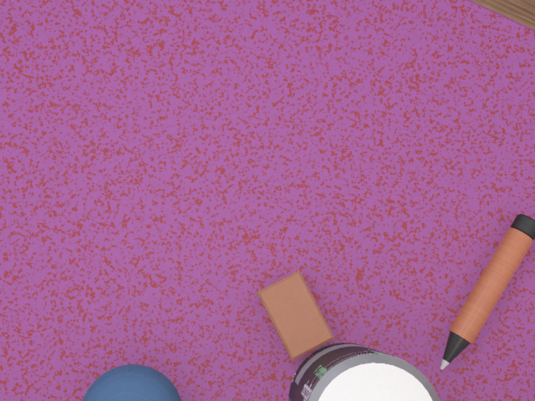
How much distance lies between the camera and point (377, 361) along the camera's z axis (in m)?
0.455

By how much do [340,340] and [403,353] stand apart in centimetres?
3.8

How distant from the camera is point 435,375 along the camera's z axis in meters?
0.576

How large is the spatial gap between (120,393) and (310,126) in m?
0.193

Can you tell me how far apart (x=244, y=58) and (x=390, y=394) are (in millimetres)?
234

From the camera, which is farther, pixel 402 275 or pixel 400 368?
pixel 402 275

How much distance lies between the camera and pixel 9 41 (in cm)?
58.6

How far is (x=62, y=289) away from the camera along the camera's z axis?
1.879ft

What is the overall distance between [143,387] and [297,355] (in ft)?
0.296

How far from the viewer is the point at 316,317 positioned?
0.557 metres

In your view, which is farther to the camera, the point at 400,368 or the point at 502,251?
the point at 502,251

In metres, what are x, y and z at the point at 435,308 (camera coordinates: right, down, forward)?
(0.100, 0.064, 0.580)

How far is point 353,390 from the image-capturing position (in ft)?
1.486

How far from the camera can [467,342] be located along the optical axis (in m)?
0.566

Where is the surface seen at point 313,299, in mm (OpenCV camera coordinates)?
(26, 57, 559)

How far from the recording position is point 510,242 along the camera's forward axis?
0.572 m

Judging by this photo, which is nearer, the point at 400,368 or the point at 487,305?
the point at 400,368
